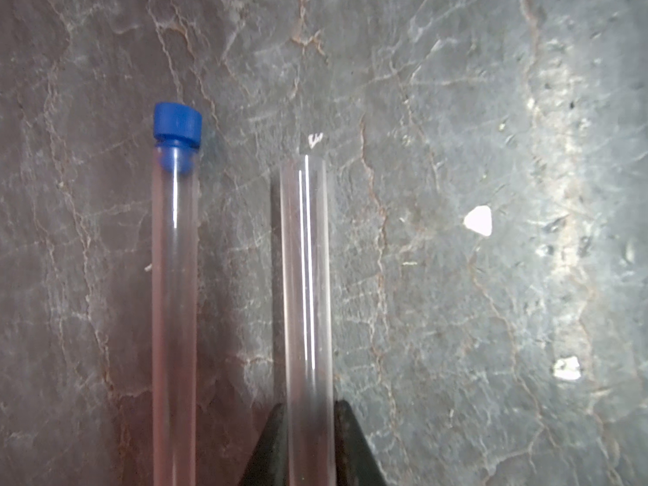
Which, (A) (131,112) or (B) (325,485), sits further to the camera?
(A) (131,112)

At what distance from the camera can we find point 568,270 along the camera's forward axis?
0.301ft

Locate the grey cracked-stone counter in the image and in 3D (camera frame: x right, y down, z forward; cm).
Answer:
(486,101), at (5.1, -4.2, 9.6)

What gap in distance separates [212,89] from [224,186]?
3.5cm

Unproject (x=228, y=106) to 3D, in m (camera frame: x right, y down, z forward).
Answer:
(-0.036, -0.048, 0.111)

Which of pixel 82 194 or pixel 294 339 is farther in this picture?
pixel 82 194

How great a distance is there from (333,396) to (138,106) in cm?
12.9

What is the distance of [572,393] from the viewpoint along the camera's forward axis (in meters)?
0.09

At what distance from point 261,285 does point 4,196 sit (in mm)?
129

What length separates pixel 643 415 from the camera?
8.8cm

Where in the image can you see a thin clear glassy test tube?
[308, 284]

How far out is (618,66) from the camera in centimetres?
9.0

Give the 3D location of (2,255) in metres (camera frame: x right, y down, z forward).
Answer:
(-0.146, 0.006, 0.128)

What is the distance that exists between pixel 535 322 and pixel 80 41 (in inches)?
7.83

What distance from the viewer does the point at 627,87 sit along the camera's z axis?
90mm

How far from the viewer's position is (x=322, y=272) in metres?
0.10

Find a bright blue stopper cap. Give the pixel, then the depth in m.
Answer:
(177, 124), 0.100 m

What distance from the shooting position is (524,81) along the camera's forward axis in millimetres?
94

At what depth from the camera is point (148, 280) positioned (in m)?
0.12
